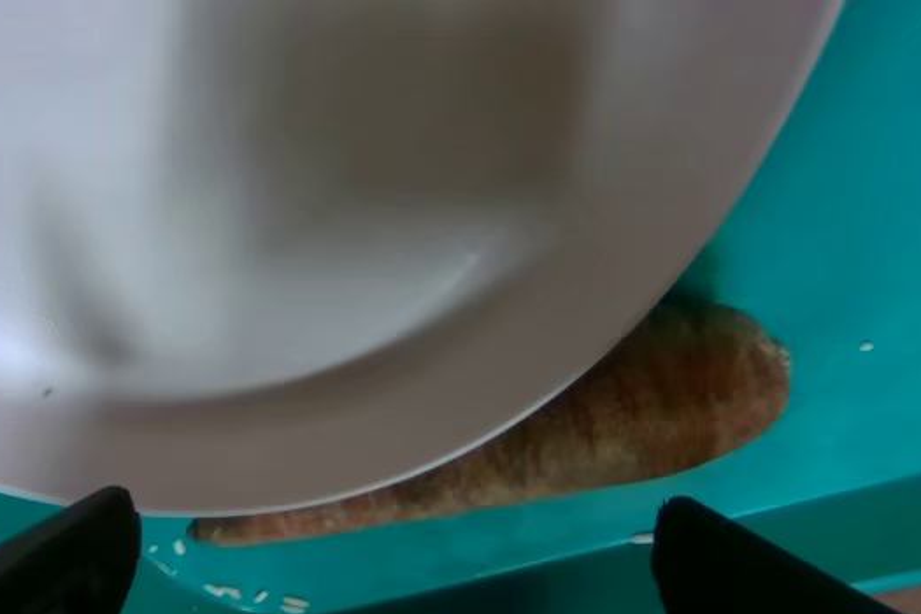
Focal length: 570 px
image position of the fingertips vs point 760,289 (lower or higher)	Lower.
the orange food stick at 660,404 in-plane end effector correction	Right 1.5 inches, then up 1.0 inches.
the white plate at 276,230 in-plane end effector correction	Left 0.8 inches, then up 1.7 inches.
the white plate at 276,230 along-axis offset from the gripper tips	1.0 inches.
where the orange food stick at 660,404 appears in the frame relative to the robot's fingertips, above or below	Above.
